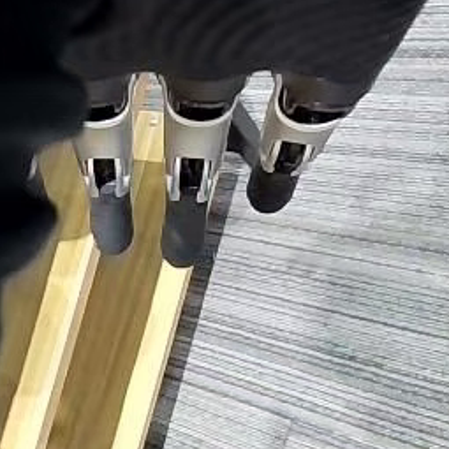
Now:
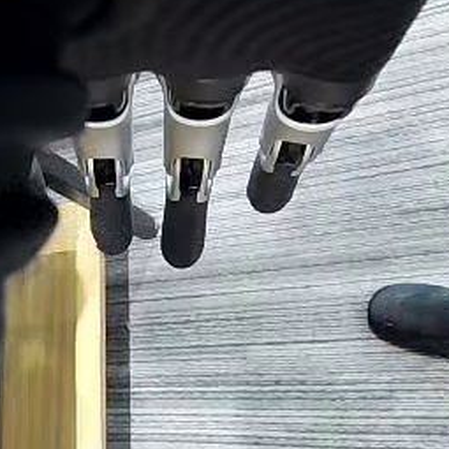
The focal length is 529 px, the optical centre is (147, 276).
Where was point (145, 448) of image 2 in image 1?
[197, 380]
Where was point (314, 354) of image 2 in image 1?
[400, 342]
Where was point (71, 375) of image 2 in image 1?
[149, 291]
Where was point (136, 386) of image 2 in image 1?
[205, 319]
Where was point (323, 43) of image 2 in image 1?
on the gripper
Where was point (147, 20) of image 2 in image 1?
on the gripper
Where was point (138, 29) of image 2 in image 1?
on the gripper
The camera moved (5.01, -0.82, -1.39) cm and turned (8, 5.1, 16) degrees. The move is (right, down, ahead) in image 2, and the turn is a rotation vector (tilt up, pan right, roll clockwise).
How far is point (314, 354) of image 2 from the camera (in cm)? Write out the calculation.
Same point in image 1: (400, 342)
Lens distortion: small
Corrected for the turn = (400, 342) rotated by (-8, -5.1, -16) degrees = (367, 348)
Parallax in x = 367 − 314 = 53 px
Pixels from centre = 367 − 147 = 220 px
Depth = (focal length × move right − pixels from centre × move ahead) ÷ parallax = (529 × 5.01 − 220 × (-1.39)) ÷ 53 = (2650.29 − (-305.8)) ÷ 53 = 2956.09 ÷ 53 = 55.8 cm
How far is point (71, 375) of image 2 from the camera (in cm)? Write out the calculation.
Same point in image 1: (149, 291)
Lens distortion: small
Corrected for the turn = (149, 291) rotated by (-8, -5.1, -16) degrees = (117, 370)
Parallax in x = 117 − 71 = 46 px
Pixels from centre = 117 − 147 = -30 px
Depth = (focal length × move right − pixels from centre × move ahead) ÷ parallax = (529 × 5.01 − (-30) × (-1.39)) ÷ 46 = (2650.29 − 41.7) ÷ 46 = 2608.59 ÷ 46 = 56.7 cm
